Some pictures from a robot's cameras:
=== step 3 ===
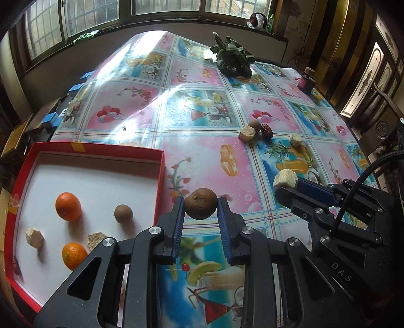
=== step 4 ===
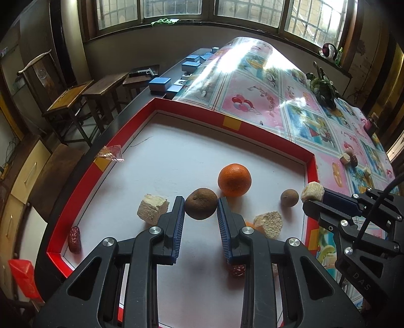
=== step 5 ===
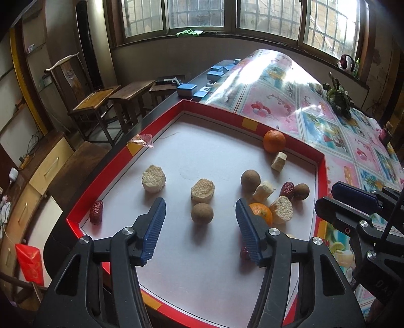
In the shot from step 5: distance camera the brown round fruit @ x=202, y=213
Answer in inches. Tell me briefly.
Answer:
About 5.5 inches.
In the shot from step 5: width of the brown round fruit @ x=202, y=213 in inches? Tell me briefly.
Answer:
Approximately 0.8 inches.
